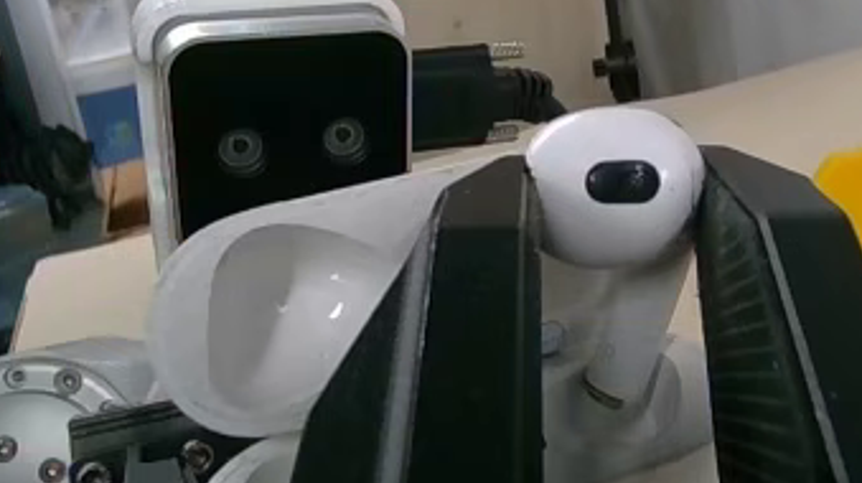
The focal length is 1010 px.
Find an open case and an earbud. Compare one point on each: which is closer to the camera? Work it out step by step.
Open case: pixel (283, 316), depth ~ 11.4 cm
Earbud: pixel (614, 197), depth ~ 9.3 cm
Compare the depths: 9.3 < 11.4
Closer to the camera: earbud
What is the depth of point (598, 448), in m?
0.10
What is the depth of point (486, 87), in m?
0.20
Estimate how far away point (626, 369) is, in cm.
10.1
